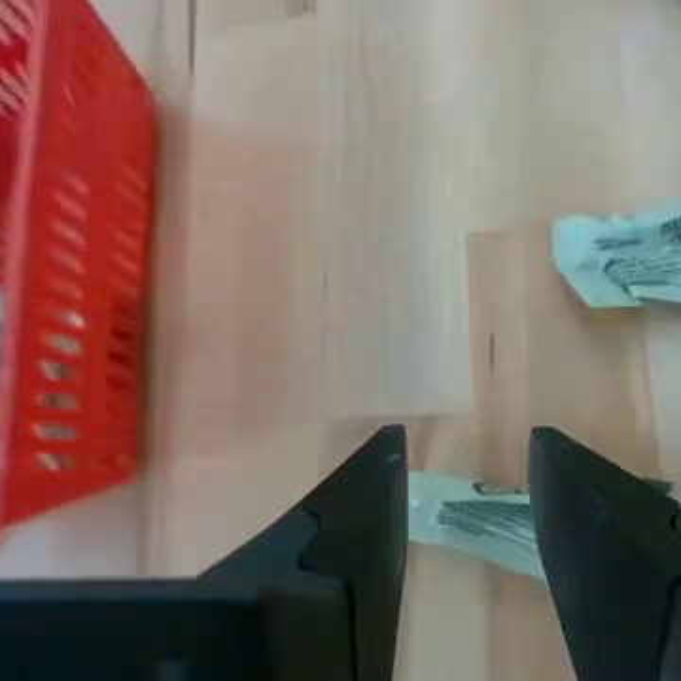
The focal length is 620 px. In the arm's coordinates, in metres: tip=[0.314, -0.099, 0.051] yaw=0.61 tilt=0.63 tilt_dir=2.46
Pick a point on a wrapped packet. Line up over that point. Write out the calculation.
Wrapped packet: at (475, 517)
Spot straight below the gripper: (492, 468)
Gap right in the image: about -0.004 m
Gap up in the image: about -0.012 m
Image right, in the arm's axes = (cos(yaw), sin(yaw)) = (cos(0.61), sin(0.61)) = (0.820, 0.573)
Image up, in the arm's axes = (-sin(yaw), cos(yaw)) = (-0.573, 0.820)
Move = gap right * image right + gap up * image up = -0.004 * (0.820, 0.573) + (-0.012) * (-0.573, 0.820) = (0.004, -0.012) m
Goal = tip + move = (0.314, -0.099) + (0.004, -0.012) = (0.318, -0.111) m
Length of the move = sqrt(0.004^2 + (-0.012)^2) = 0.013 m
Lined up already (within 0.02 m)? 0.013 < 0.02, so yes
